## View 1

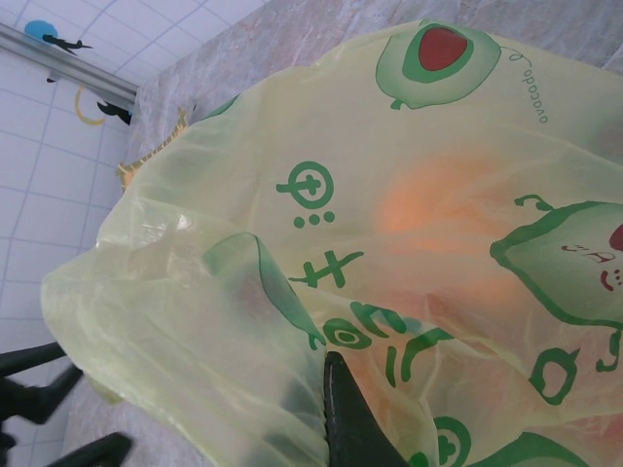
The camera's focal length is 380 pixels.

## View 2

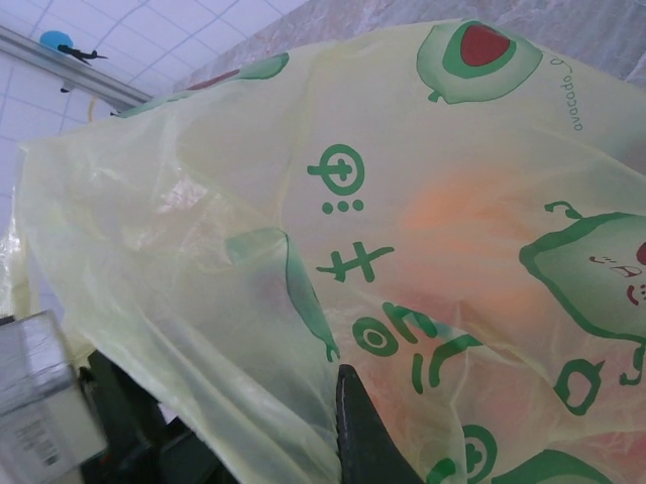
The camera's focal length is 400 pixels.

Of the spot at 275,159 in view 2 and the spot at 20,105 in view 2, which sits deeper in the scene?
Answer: the spot at 20,105 in view 2
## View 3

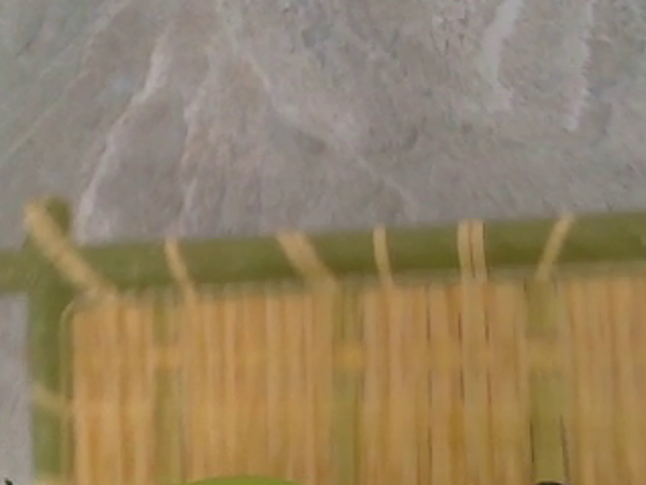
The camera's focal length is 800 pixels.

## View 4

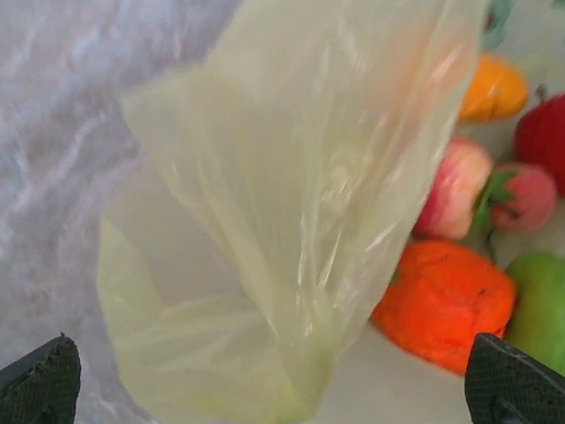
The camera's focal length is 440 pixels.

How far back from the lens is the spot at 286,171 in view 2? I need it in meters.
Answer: around 0.205 m
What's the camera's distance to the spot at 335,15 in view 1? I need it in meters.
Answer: around 0.371 m
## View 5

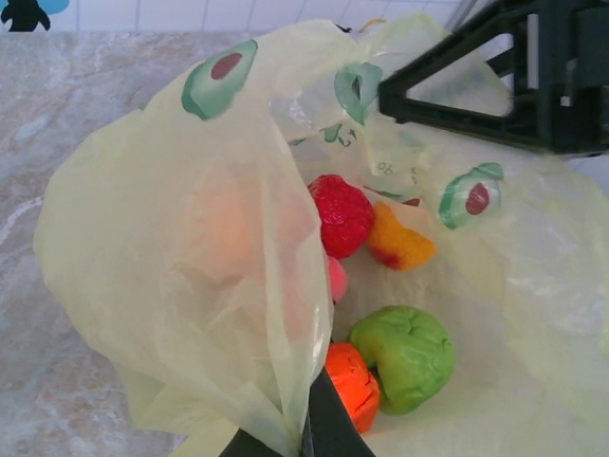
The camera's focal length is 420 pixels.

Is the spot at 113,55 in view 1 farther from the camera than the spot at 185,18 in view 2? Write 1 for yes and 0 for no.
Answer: 1
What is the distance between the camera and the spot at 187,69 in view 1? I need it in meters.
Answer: around 0.590 m
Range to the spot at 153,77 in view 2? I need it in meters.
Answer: around 0.711 m
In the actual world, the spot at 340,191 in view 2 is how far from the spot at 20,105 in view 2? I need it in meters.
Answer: around 0.719 m
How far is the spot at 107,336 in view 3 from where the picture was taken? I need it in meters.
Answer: around 0.151 m
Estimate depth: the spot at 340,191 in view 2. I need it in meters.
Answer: around 0.207 m
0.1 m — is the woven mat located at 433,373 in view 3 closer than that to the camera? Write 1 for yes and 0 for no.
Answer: 0
